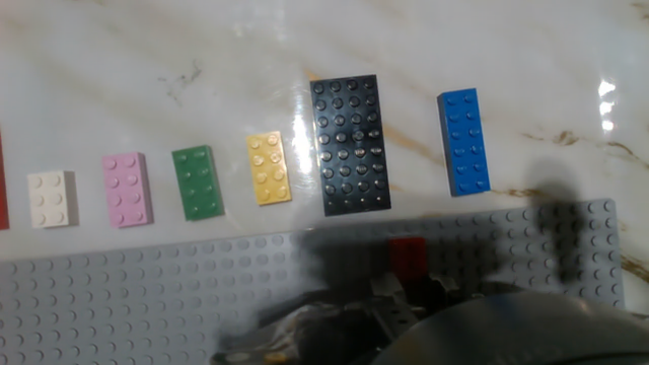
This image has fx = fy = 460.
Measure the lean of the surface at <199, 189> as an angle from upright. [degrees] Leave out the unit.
86

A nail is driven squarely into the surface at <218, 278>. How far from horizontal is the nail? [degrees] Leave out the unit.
90

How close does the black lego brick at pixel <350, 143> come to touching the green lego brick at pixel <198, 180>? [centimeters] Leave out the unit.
4.6

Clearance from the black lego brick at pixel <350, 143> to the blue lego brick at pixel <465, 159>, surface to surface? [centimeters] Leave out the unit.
2.6

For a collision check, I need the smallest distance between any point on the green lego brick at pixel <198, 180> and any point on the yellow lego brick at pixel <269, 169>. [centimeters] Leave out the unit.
1.5

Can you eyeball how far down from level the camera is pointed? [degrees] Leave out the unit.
87

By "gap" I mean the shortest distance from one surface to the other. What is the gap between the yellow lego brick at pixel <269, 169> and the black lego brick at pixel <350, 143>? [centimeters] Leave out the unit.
1.5

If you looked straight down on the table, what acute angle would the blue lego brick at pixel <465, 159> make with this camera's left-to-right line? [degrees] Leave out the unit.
81

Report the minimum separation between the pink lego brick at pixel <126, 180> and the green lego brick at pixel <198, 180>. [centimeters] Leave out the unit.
1.3

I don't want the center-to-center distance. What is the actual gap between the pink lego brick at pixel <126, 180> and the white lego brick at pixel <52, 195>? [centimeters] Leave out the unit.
1.4

